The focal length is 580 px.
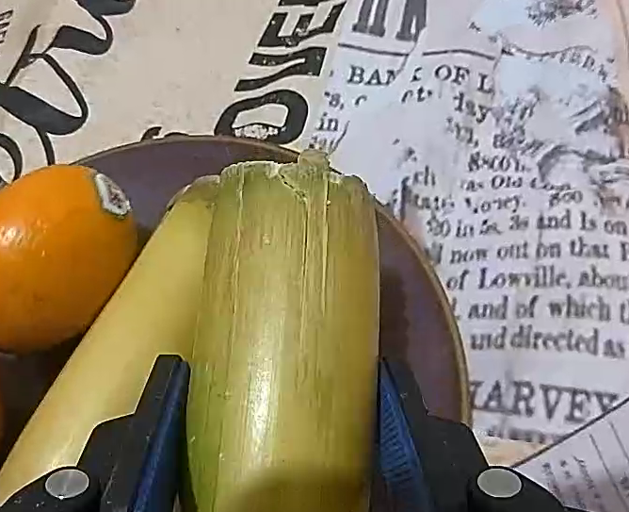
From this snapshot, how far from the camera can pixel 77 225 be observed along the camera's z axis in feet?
0.483

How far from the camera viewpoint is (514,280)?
0.174 m

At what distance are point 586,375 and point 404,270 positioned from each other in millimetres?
61

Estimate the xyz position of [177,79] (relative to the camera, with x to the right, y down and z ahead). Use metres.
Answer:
(-0.064, -0.083, 0.260)

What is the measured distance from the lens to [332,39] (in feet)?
0.804

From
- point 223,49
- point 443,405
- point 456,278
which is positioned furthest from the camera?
point 223,49

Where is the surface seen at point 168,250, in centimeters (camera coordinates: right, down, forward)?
(-4.0, -0.1, 15.6)

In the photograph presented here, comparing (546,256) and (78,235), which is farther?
(546,256)

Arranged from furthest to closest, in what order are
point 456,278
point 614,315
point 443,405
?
1. point 456,278
2. point 614,315
3. point 443,405

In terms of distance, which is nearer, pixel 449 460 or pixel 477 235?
pixel 449 460

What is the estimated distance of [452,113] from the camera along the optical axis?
8.48 inches

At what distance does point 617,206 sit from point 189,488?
0.159 metres

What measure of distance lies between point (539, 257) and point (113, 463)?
141 millimetres

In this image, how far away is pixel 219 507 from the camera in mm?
92

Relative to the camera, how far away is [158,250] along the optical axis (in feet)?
0.514

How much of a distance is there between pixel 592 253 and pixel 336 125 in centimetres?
10.9

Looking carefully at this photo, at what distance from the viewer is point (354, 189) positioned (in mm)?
121

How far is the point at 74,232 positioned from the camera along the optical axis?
146 mm

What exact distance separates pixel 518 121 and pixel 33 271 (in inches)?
6.85

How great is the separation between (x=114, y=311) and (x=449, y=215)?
11.2 centimetres

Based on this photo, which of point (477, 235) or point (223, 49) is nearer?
point (477, 235)

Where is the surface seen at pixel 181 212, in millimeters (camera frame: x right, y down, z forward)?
(-38, -12, 162)

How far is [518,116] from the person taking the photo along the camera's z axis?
0.685 feet
